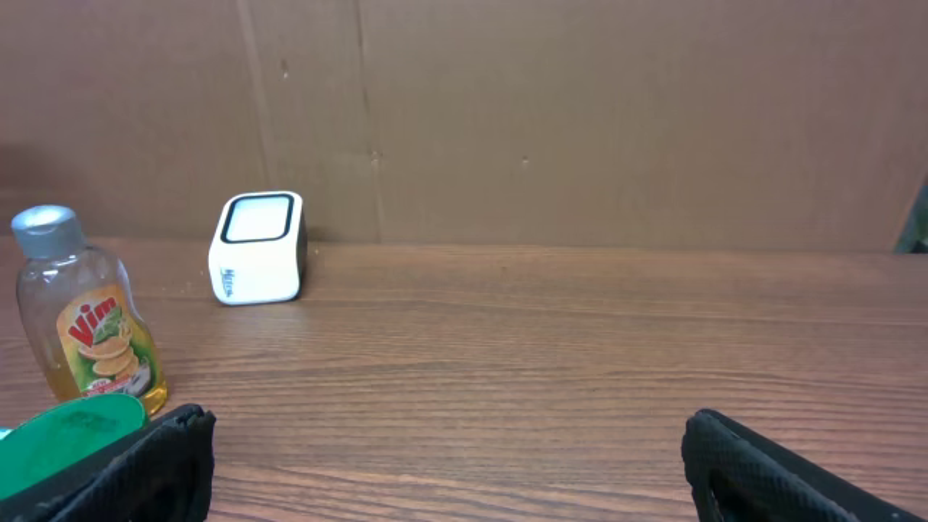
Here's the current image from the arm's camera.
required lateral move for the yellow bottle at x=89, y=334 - left
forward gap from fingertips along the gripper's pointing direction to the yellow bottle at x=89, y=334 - 7 inches
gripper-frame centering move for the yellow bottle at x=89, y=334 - left 10 inches, then down 4 inches
